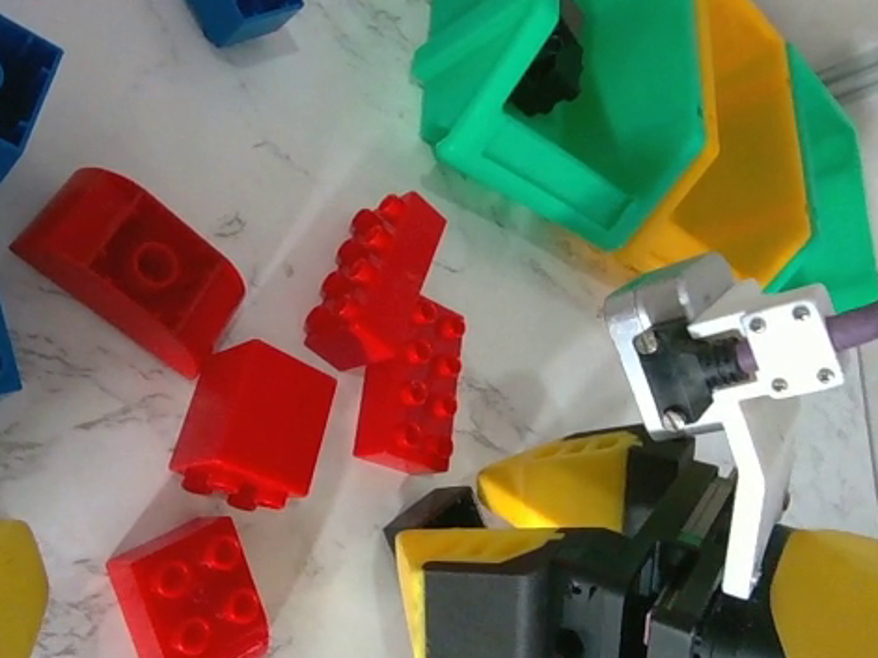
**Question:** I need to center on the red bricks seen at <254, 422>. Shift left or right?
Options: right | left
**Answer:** left

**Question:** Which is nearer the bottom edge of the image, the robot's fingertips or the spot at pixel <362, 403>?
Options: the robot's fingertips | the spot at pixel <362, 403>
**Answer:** the robot's fingertips

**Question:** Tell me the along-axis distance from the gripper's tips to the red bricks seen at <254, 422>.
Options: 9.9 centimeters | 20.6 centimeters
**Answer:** 9.9 centimeters

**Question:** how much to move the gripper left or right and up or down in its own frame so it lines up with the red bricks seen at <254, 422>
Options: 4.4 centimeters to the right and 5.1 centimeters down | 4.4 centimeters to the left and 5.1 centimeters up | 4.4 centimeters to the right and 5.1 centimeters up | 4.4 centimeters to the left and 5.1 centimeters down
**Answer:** 4.4 centimeters to the left and 5.1 centimeters down

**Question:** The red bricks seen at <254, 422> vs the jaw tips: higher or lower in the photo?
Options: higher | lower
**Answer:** higher

